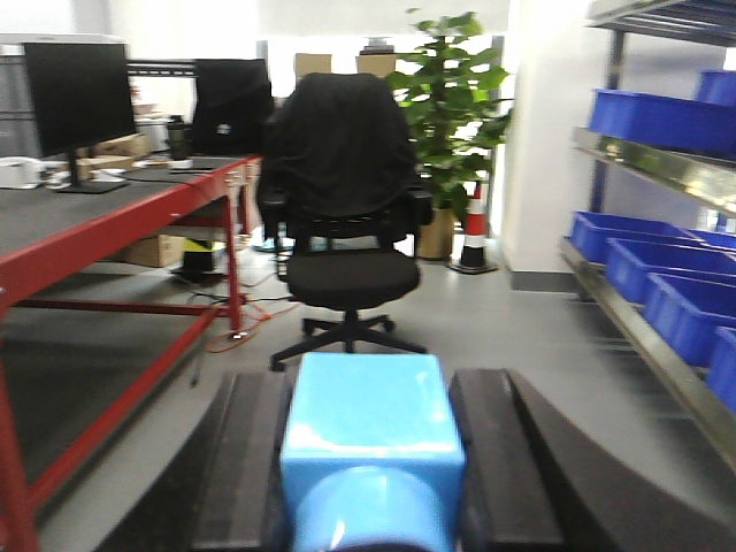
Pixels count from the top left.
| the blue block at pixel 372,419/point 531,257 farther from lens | point 531,257 |
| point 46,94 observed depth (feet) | 5 |
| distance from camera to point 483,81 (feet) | 10 |
